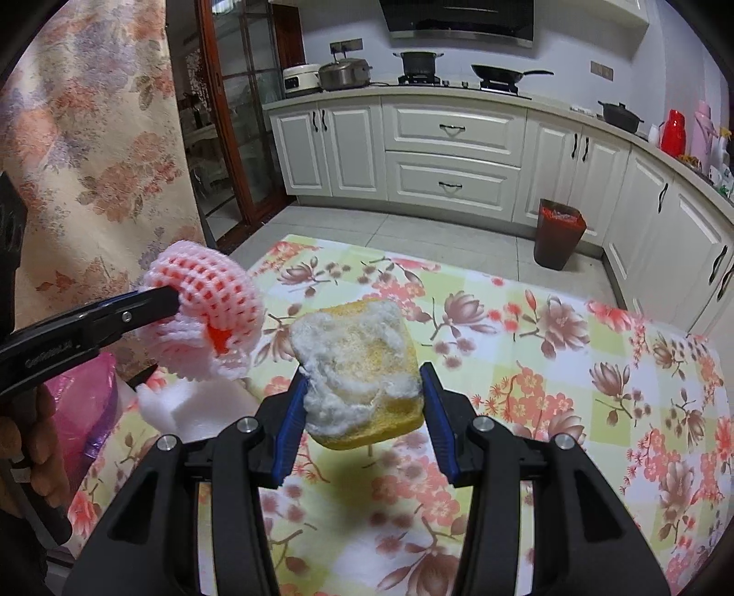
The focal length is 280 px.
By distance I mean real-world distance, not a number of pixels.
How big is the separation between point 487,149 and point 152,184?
1374 millimetres

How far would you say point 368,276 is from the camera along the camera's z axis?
0.359 m

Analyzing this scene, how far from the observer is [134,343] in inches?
16.11

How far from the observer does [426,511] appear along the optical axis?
16.3 cm

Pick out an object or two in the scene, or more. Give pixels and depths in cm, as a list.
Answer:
- yellow sponge (362, 372): 11.2 cm
- red liner (562, 216): 107.0 cm
- floral table (573, 349): 24.3 cm
- white foam block (183, 407): 18.6 cm

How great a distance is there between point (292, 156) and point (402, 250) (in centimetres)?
96.5

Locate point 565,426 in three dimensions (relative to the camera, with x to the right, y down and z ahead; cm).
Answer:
(17.9, 11.2, 18.9)

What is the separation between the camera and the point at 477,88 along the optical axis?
3.519 ft

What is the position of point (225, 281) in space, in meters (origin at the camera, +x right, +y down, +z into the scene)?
(-0.082, -0.012, 0.152)

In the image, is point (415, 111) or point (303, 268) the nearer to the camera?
point (303, 268)

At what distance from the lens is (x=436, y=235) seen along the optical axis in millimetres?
1497

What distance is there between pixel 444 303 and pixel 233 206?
230.6cm

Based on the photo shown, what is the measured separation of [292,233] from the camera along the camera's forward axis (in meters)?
1.674

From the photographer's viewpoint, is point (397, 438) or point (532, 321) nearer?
point (397, 438)

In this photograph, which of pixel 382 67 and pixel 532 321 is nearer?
pixel 532 321

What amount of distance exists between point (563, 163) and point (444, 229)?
30.93 inches

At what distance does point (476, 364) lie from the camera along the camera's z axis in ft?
0.822

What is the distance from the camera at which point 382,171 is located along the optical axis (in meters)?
1.485
